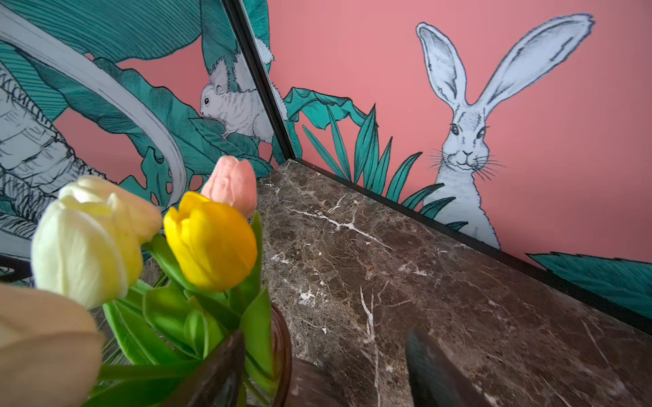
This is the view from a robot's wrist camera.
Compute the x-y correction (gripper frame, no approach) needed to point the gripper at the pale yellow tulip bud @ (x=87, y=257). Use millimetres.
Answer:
Left: 91 millimetres; up: 33 millimetres
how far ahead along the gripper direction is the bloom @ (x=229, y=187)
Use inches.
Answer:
About 2.9 inches
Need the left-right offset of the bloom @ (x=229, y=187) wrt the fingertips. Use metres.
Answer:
Left: 0.061 metres
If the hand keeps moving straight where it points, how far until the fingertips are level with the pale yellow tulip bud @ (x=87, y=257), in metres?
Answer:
About 0.007 metres
